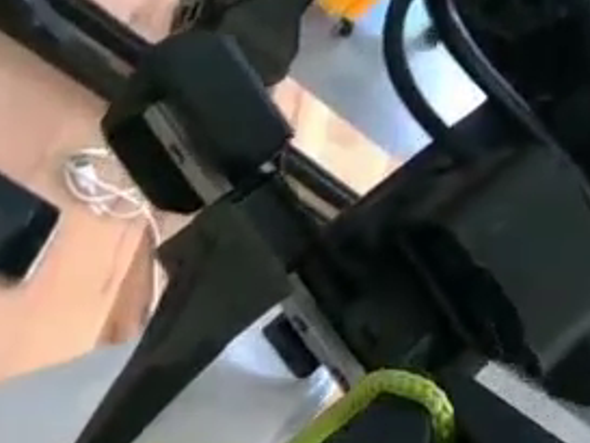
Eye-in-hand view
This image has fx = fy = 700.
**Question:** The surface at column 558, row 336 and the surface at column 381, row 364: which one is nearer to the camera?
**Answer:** surface at column 558, row 336

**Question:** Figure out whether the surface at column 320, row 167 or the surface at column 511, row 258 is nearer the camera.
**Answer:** surface at column 511, row 258

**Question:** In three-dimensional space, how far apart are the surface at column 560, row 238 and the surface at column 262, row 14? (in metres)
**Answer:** 0.505

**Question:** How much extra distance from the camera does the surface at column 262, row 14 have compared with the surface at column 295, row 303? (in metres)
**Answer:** 0.420

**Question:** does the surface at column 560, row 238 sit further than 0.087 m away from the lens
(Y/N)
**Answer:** Y.

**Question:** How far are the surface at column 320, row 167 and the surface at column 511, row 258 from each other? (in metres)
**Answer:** 0.603

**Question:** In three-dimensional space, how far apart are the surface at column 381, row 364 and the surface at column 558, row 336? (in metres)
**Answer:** 0.055

